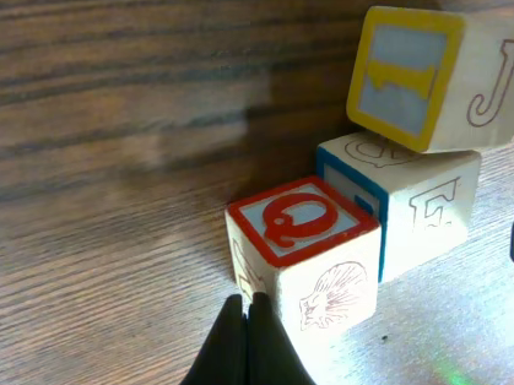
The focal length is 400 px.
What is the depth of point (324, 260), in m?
0.090
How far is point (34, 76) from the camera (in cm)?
7.8
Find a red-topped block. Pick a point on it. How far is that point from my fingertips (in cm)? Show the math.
Where the fingertips would meet: at (247, 314), depth ≈ 9.5 cm
Red-topped block: at (303, 234), depth ≈ 9.4 cm
Forward = object depth − fingertip depth = 9.4 − 9.5 = -0.1 cm
Right of the fingertips ≈ 1.3 cm
Down from the fingertips ≈ -1.9 cm
Distance = √(forward² + right² + down²) = √((-0.1)² + 1.3² + (-1.9)²) = 2.3 cm
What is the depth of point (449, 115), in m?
0.088
